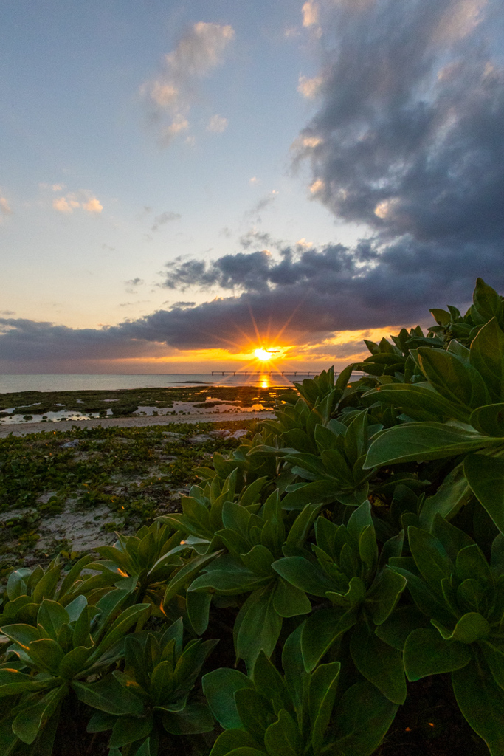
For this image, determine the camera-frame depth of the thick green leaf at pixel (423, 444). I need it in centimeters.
48 cm
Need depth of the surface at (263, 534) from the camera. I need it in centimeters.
59 cm
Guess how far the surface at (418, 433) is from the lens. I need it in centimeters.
49 cm
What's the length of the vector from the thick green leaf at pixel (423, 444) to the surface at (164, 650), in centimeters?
46 cm
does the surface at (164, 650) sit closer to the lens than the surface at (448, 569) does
No
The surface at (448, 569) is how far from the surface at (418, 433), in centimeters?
15 cm
